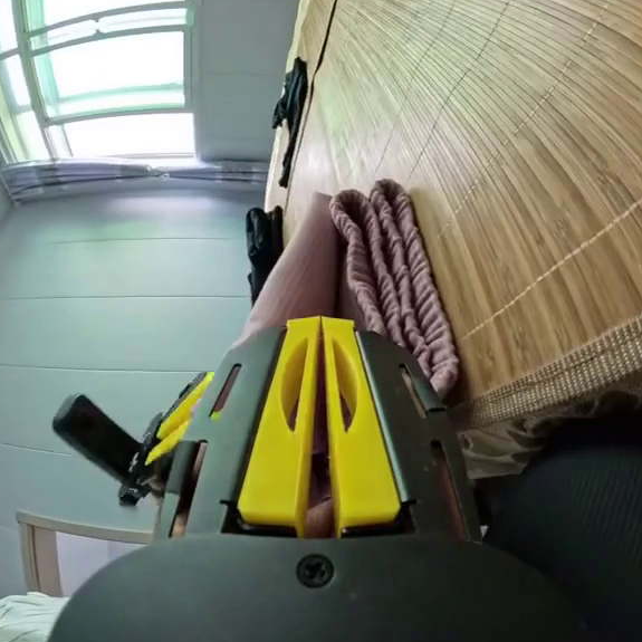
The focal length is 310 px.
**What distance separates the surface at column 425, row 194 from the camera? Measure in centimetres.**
24.3 centimetres.

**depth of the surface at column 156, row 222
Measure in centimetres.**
268.2 centimetres.

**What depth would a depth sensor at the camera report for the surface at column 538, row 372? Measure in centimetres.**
13.0 centimetres.

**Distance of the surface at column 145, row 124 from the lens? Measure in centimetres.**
238.5 centimetres.

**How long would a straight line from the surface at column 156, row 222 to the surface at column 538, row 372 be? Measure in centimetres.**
320.5 centimetres.

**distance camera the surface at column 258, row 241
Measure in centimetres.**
115.2 centimetres.

